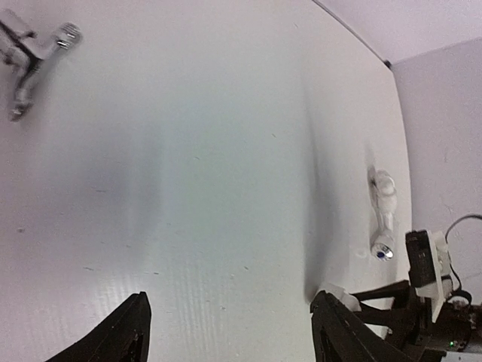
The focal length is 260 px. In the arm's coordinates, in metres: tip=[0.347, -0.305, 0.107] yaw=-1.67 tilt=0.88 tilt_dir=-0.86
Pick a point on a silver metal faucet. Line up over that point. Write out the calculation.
Silver metal faucet: at (32, 59)
Where the gripper would land: (144, 263)
Error right in the image ~ -0.098 m
Error up in the image ~ 0.130 m
Image right, in the arm's axes = (cos(yaw), sin(yaw)) = (cos(-1.67), sin(-1.67)) = (-0.099, -0.995)
Image up, in the arm's axes = (-sin(yaw), cos(yaw)) = (0.995, -0.099)
Move = error right * image right + error up * image up = -0.098 * (-0.099, -0.995) + 0.130 * (0.995, -0.099) = (0.139, 0.085) m
Goal = tip + move = (0.347, -0.305) + (0.139, 0.085) = (0.486, -0.220) m
Length of the move = sqrt(0.139**2 + 0.085**2) = 0.163 m
Lined up to begin with (within 0.02 m)? 0.163 >= 0.02, so no
